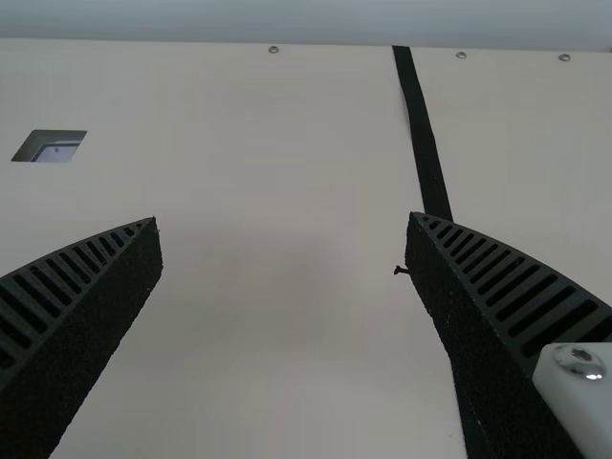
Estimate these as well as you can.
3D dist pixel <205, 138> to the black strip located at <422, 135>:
24.2 cm
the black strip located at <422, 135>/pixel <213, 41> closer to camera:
the black strip located at <422, 135>
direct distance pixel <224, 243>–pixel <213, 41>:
39.4 cm
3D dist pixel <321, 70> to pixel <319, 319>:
35.0 cm
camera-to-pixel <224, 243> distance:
33.2 cm
